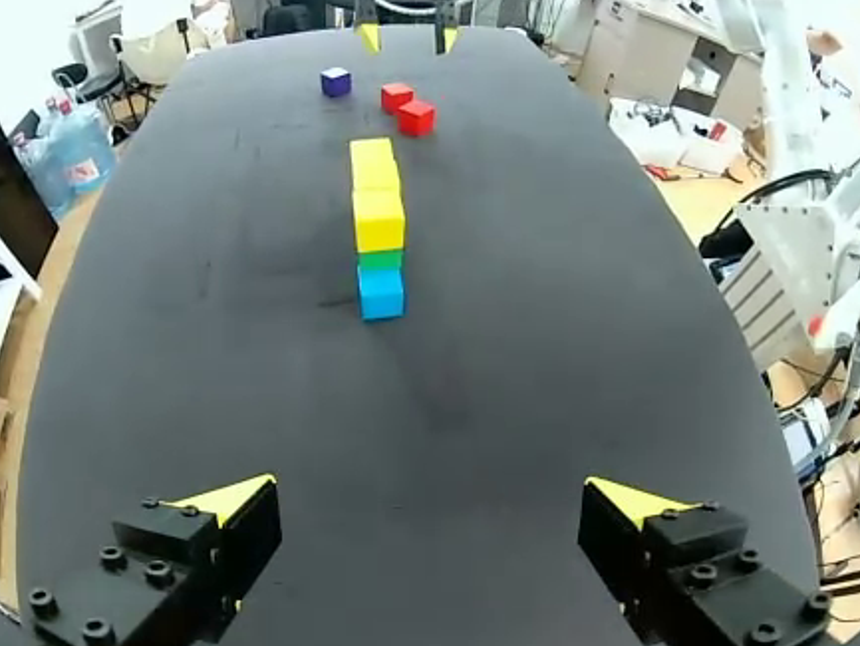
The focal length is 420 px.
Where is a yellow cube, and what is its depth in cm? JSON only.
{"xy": [376, 207], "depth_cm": 25.6}
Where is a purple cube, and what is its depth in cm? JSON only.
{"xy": [336, 82], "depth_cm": 47.9}
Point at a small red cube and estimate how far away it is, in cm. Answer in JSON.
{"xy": [416, 118], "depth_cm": 43.0}
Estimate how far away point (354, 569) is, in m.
0.225
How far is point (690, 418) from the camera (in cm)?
29.0
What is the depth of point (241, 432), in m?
0.264
